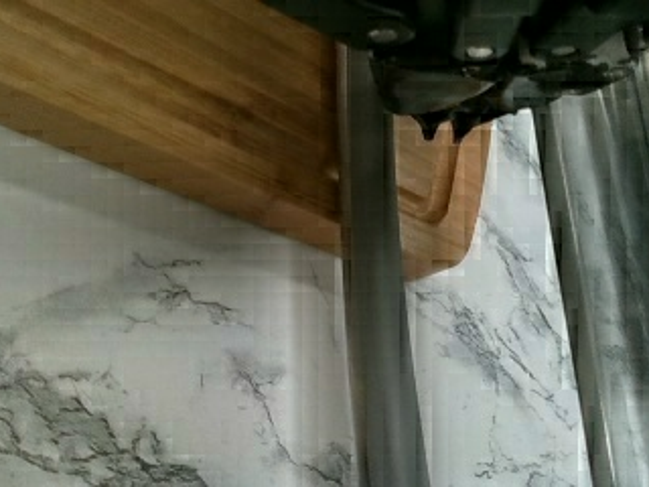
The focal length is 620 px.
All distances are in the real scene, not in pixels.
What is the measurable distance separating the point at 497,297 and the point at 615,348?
67 millimetres

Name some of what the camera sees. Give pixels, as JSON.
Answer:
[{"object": "grey bar", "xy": [374, 305]}]

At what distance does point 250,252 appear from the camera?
0.637 feet

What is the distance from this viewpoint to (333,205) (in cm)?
19.4

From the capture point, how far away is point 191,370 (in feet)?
0.566

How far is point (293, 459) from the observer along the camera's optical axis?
18.3 cm

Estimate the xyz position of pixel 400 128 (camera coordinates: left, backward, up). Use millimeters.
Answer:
(-27, -222, 41)

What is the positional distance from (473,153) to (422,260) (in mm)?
55

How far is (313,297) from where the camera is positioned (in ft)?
0.666

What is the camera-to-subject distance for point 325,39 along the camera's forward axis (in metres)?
0.213

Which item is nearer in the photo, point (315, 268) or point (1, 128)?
point (1, 128)

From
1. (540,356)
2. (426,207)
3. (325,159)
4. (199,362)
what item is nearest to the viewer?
(199,362)

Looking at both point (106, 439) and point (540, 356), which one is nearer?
point (106, 439)

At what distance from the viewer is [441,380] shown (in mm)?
226

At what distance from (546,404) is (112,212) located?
0.187m

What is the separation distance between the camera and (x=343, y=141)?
0.194 meters

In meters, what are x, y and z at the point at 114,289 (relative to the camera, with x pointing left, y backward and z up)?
(0.055, -0.167, -0.012)

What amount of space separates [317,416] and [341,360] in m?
0.020
